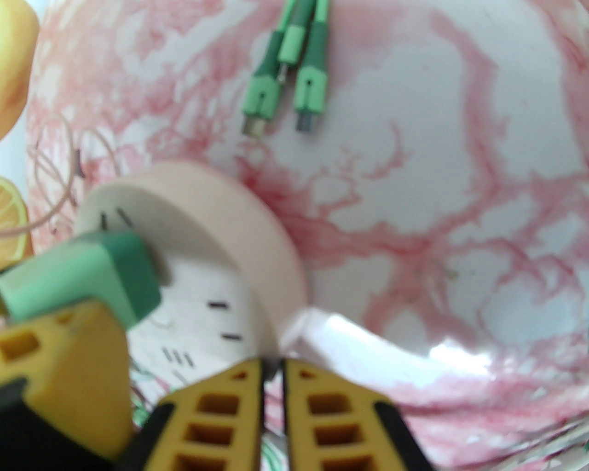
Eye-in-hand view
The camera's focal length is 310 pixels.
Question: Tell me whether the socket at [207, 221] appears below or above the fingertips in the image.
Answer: above

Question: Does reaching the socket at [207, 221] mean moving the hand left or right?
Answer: left

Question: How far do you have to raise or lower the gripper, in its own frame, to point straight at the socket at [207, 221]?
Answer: 48 millimeters up

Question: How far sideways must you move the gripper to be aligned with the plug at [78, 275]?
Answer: 51 millimeters to the left

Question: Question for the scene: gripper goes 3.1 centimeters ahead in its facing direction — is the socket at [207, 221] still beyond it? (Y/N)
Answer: N

